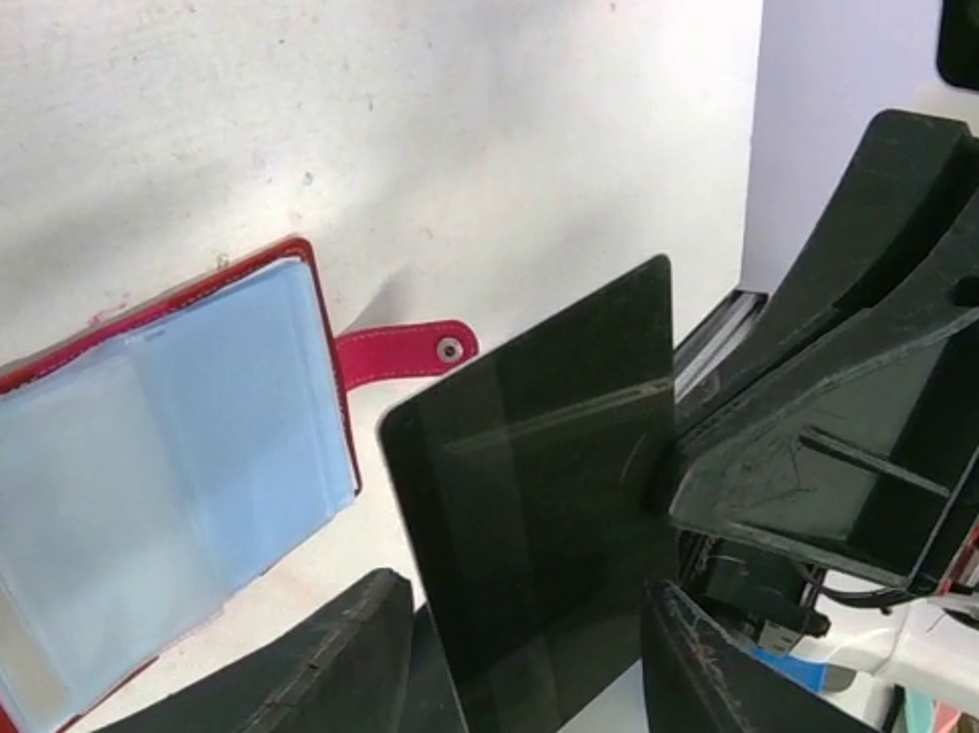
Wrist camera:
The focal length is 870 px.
How far apart sideways are the gripper tips and the card holder at (43, 524), and in what direction? (Unit: millimetres) No need to be exact. Use signs: + is right. -132
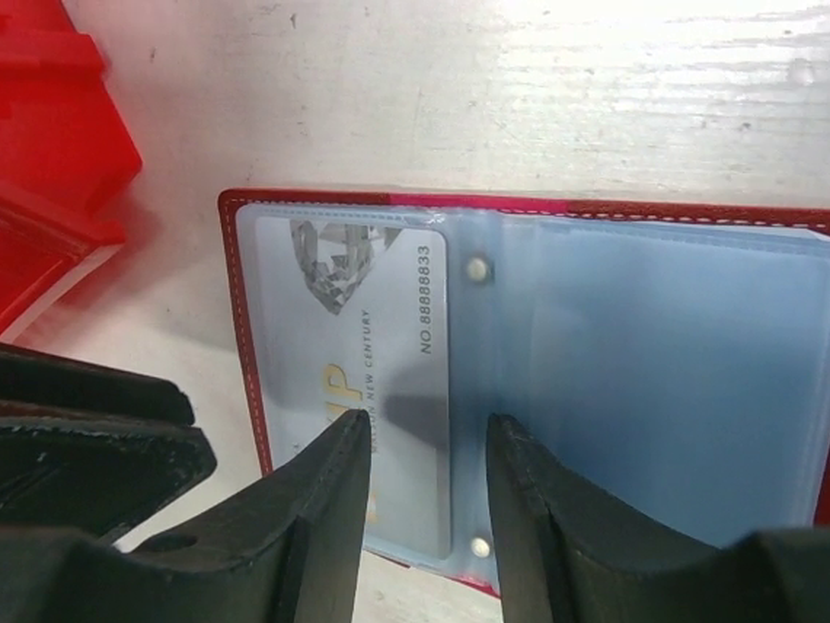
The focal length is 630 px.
How far apart sideways are the gripper tips and the white VIP card at (344, 280), and in what direction? (Unit: millimetres) No need to be exact. Count right as positive. -20
